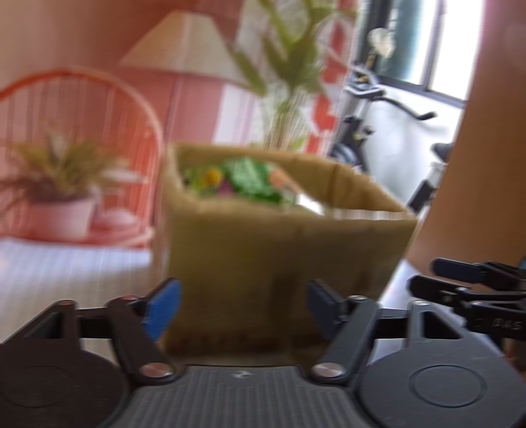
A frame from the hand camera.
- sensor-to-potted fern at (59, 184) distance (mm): 443
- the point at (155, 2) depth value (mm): 385
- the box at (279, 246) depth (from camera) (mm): 265
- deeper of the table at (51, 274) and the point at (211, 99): point at (211, 99)
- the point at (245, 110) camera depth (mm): 619
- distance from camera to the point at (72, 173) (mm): 451
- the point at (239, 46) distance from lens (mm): 528
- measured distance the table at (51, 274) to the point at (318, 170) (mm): 473
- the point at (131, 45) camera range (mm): 406
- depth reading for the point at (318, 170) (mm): 477
